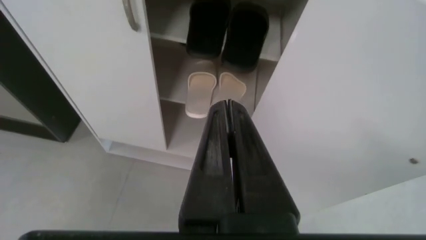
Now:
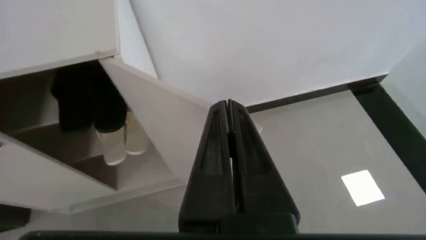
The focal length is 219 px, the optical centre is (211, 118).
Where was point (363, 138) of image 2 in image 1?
out of view
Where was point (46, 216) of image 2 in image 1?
[90, 141]
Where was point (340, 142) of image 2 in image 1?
[416, 197]
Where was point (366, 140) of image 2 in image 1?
out of view
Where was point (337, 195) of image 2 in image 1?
out of view
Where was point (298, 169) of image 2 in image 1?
[359, 204]
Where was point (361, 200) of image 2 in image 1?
out of view
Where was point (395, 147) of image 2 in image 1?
out of view
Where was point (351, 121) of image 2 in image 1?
out of view
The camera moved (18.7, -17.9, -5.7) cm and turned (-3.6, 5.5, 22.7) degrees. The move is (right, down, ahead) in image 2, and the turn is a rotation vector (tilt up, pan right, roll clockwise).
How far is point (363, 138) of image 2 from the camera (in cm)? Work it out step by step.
Match in image 1: out of view, so can't triangulate
Estimated depth ≈ 103.5 cm
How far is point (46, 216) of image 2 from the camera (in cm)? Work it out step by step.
Match in image 1: (90, 141)
Lens distortion: small
With the camera's turn undone = (90, 141) rotated by (3.6, -5.5, -22.7) degrees = (80, 179)
Shift in y = 179 - 216 = -37 px
Pixels from centre = 179 - 118 = 61 px
Depth = (focal length × move down - pixels from centre × move ahead) / shift = (219 × (-17.9) - 61 × (-5.7)) / (-37) = (-3920.1 - (-347.7)) / (-37) = -3572.4 / (-37) = 96.6 cm
